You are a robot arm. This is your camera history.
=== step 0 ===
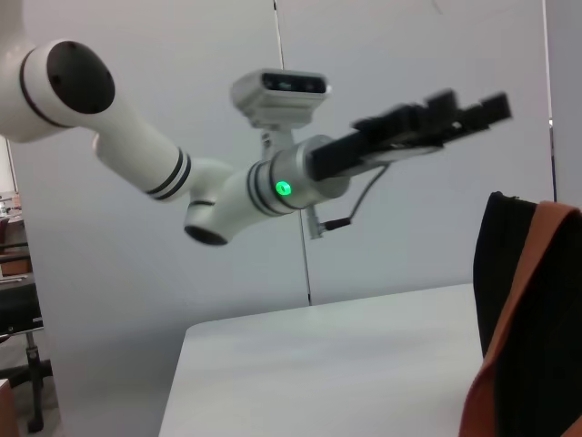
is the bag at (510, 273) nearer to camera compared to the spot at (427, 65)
yes

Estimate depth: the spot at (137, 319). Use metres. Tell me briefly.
Roughly 0.817 m.

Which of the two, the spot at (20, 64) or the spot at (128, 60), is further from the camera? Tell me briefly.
The spot at (128, 60) is deeper.

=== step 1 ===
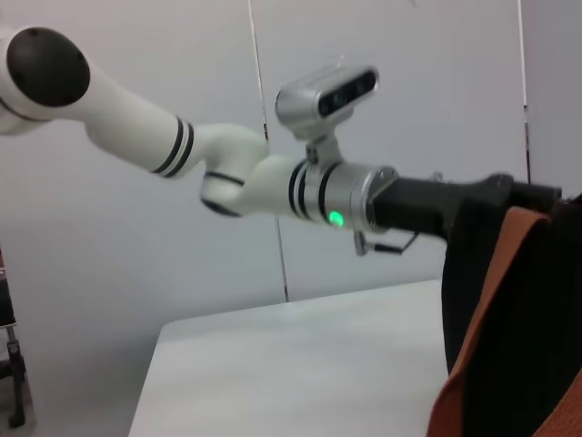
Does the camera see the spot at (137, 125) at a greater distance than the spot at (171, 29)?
no

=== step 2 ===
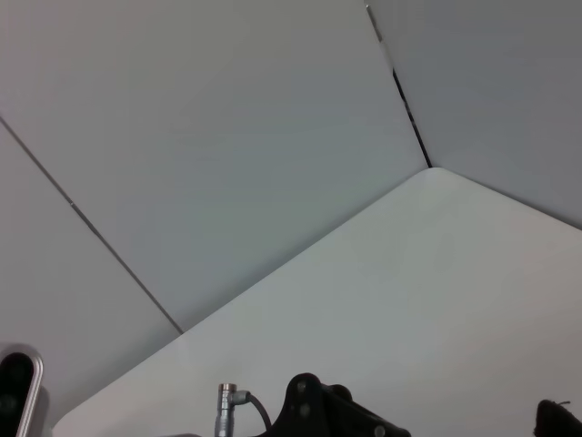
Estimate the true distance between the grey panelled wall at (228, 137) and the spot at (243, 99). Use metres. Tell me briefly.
Somewhere around 0.046 m.

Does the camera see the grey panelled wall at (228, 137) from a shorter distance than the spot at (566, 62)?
no

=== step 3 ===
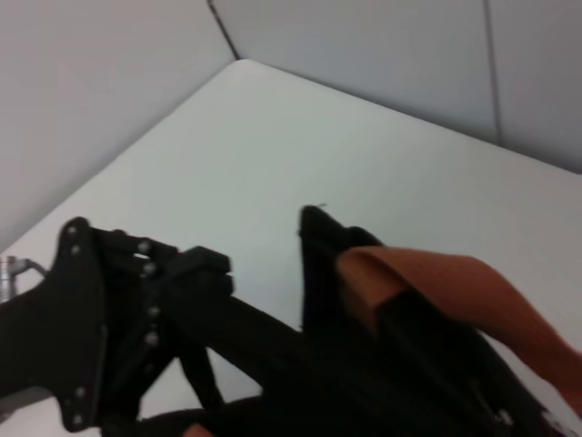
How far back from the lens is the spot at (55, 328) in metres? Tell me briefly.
0.214 m from the camera.

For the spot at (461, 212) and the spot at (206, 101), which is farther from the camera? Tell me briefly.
My answer is the spot at (206, 101).

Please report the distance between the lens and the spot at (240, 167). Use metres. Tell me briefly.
Estimated at 0.597 m.

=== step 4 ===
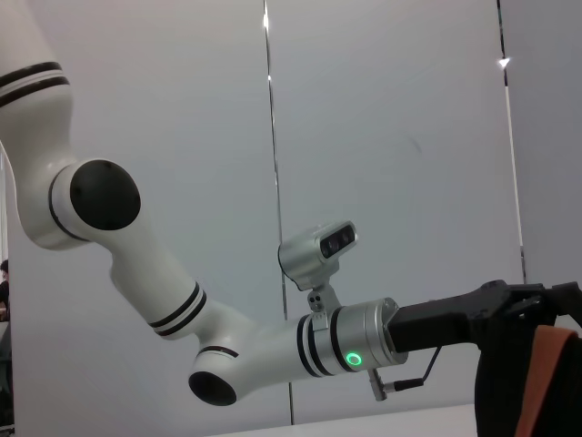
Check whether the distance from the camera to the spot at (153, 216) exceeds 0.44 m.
yes

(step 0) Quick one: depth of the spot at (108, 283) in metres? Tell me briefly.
About 0.805 m from the camera.

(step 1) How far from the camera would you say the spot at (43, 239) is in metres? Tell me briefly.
Estimated at 0.779 m.

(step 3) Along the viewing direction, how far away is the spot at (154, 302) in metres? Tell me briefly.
Maybe 0.195 m.

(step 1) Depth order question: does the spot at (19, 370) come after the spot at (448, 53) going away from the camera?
yes

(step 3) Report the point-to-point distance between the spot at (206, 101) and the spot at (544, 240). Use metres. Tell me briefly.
I get 0.457 m.

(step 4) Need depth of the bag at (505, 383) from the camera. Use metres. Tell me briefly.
Approximately 0.367 m.

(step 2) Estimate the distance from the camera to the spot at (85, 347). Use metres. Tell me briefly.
Maybe 0.667 m.

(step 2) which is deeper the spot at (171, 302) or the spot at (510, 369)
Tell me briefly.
The spot at (171, 302) is the more distant one.

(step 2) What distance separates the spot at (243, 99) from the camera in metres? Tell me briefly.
About 0.626 m.

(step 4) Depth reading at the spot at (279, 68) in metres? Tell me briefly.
The spot at (279, 68) sits about 0.867 m away.

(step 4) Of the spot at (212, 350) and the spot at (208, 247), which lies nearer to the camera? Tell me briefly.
It looks like the spot at (212, 350) is nearer.

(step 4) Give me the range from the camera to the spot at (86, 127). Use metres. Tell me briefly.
I'd estimate 0.808 m.

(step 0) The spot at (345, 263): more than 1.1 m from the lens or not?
no

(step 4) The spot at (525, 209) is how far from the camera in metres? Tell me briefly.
Around 0.903 m.

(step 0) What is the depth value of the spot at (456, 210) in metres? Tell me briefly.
The spot at (456, 210) sits about 0.855 m away.

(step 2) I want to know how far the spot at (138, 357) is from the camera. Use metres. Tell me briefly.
It's 0.701 m away.

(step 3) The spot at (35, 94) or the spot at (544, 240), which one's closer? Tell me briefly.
I'd say the spot at (544, 240).

